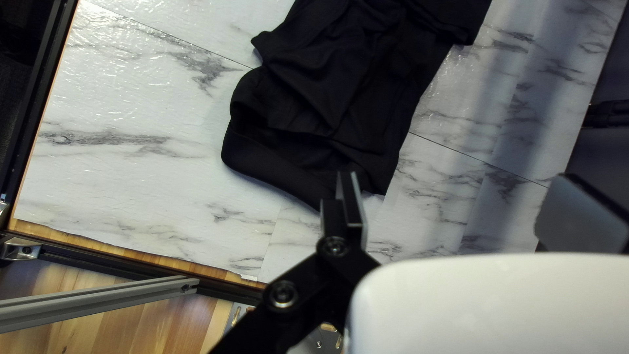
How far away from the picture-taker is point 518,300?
0.220 ft

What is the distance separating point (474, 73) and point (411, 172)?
0.185 metres

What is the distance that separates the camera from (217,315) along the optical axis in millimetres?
486

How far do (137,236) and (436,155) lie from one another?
0.445 meters

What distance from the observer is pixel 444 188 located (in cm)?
55.2

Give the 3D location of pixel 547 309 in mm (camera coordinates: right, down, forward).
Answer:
(45, 25, 65)

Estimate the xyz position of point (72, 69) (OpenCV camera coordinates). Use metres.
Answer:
(-0.273, -0.127, 0.403)

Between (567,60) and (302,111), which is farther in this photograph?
(567,60)

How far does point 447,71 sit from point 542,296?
1.726ft

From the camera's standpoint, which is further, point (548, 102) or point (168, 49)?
point (548, 102)

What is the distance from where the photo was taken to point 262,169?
1.479 feet

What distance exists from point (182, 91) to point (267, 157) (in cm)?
13.4

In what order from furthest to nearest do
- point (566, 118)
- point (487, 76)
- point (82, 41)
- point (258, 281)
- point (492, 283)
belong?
point (566, 118)
point (487, 76)
point (258, 281)
point (82, 41)
point (492, 283)

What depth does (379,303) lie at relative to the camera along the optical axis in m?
0.069

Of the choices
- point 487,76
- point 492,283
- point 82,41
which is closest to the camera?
point 492,283

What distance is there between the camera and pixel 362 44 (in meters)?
0.456

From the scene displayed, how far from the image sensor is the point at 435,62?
0.510 meters

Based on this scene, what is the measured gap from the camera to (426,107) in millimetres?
528

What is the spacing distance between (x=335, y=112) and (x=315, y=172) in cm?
8.7

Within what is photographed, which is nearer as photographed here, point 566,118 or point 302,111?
point 302,111

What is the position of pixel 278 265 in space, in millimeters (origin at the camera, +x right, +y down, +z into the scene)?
(-41, 126, 495)

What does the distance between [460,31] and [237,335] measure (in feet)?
1.778

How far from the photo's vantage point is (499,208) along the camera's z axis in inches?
22.99
